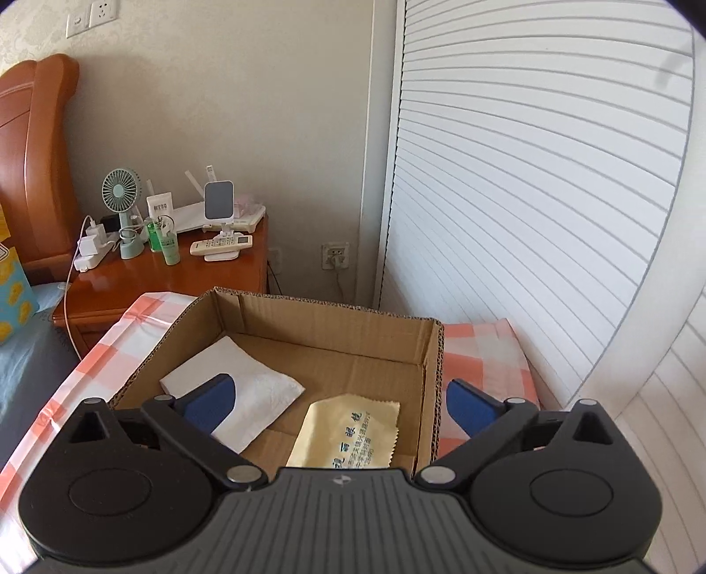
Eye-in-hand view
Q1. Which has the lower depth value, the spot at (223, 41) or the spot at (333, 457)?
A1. the spot at (333, 457)

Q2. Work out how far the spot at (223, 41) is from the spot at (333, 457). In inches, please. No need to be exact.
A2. approximately 35 inches

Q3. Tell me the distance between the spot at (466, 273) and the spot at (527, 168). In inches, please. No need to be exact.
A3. approximately 9 inches

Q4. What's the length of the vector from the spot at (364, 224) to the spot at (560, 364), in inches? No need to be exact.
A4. approximately 29 inches

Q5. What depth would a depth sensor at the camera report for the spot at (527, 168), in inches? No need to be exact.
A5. approximately 13 inches

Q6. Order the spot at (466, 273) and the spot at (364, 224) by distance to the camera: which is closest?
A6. the spot at (466, 273)

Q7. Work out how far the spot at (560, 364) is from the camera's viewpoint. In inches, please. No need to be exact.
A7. approximately 12 inches

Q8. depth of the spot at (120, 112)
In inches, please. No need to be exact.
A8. approximately 24 inches

